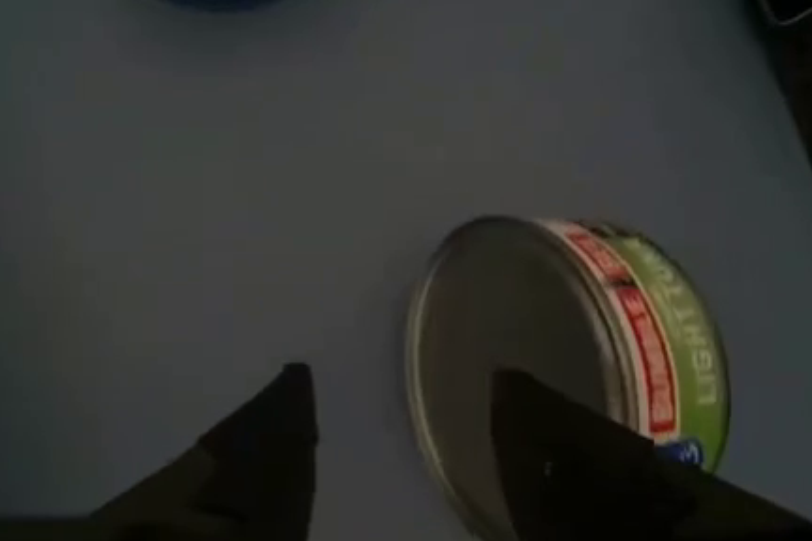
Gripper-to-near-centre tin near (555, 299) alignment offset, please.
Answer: right 0.034 m, then up 0.008 m
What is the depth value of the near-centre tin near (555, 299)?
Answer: approx. 0.136 m
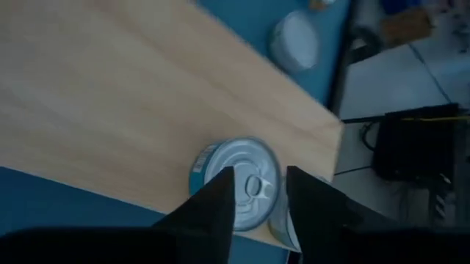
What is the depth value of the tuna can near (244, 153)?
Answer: approx. 0.220 m
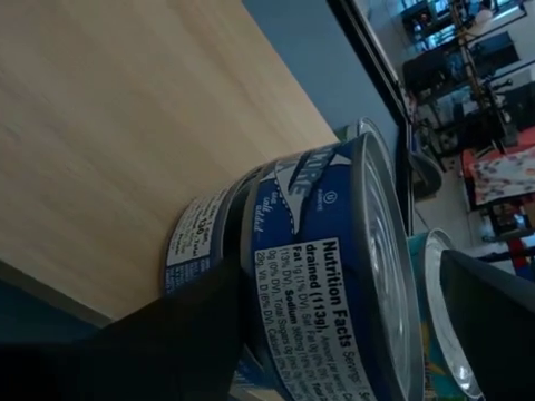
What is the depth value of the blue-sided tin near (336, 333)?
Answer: approx. 0.087 m
